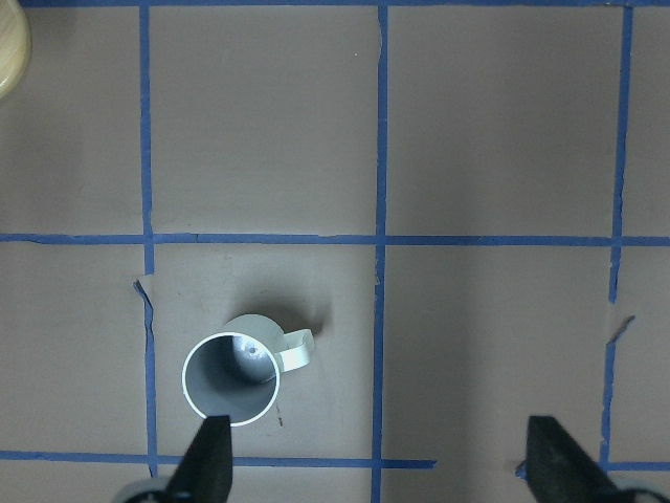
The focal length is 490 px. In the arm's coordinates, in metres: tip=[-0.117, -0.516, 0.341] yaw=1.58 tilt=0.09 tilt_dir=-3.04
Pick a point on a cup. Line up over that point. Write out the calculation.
Cup: at (231, 371)
Where the gripper would land: (355, 301)
Error right in the image ≈ -0.132 m
Error up in the image ≈ -0.070 m
Image right, in the arm's axes = (cos(yaw), sin(yaw)) = (cos(1.58), sin(1.58)) = (-0.009, 1.000)
Image up, in the arm's axes = (-sin(yaw), cos(yaw)) = (-1.000, -0.009)
Move = error right * image right + error up * image up = -0.132 * (-0.009, 1.000) + (-0.070) * (-1.000, -0.009) = (0.071, -0.131) m
Target = tip + move = (-0.117, -0.516) + (0.071, -0.131) = (-0.046, -0.647) m
Length of the move = sqrt(0.071^2 + (-0.131)^2) = 0.149 m
Already lined up (within 0.02 m)? 0.149 >= 0.02, so no
